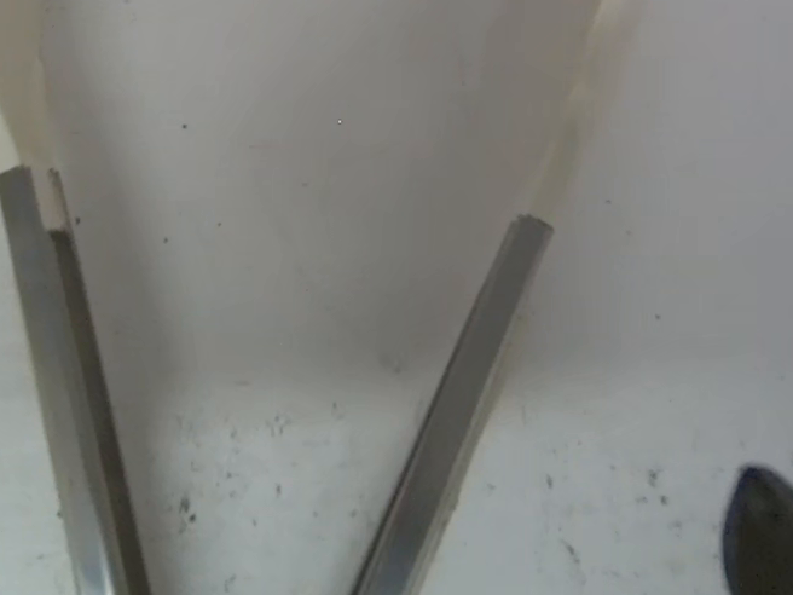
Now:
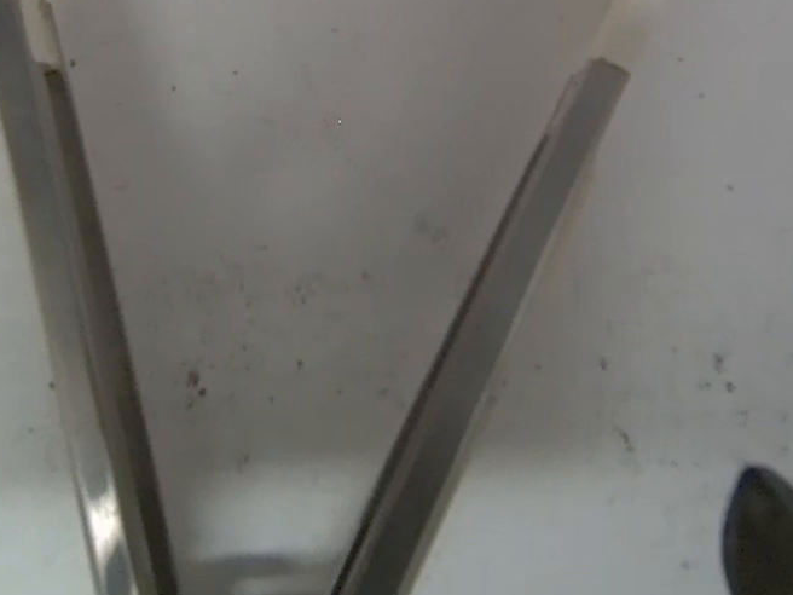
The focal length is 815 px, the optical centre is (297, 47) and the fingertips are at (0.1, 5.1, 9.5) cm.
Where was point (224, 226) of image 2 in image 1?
[210, 364]
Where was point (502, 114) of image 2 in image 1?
[450, 255]
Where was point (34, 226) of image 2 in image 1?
[42, 371]
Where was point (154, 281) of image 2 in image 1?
[148, 418]
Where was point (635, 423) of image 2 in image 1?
[579, 537]
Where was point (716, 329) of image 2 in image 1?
[649, 447]
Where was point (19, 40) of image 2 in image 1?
[33, 213]
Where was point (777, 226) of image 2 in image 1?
[700, 352]
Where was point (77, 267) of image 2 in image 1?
[81, 409]
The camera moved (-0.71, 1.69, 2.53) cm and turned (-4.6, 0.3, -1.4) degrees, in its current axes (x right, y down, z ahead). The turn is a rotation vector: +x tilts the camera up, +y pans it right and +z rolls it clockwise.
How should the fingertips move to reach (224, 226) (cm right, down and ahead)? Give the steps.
In image 1: (210, 364)
Lens distortion: small, but non-square pixels can throw off triangulation
Depth by eye ~ 15.0 cm
Right of the camera ~ -1.3 cm
Down from the camera ~ 3.1 cm
From the fingertips = (right, down, depth) - fingertips = (-1.3, 3.1, 15.0) - (0.1, 5.1, 9.5) = (-1.4, -2.0, 5.5) cm
Is that point where the fingertips would close? no
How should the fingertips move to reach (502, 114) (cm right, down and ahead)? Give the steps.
In image 1: (450, 255)
Lens distortion: small, but non-square pixels can throw off triangulation
Depth by eye ~ 15.6 cm
Right of the camera = (x - centre x) * depth / focal length = (502 - 297) * 15.6 / 815 = 3.9 cm
Down from the camera = (y - centre y) * depth / focal length = (114 - 47) * 15.6 / 815 = 1.3 cm
From the fingertips = (right, down, depth) - fingertips = (3.9, 1.3, 15.6) - (0.1, 5.1, 9.5) = (3.8, -3.8, 6.1) cm
Is that point where the fingertips would close? no
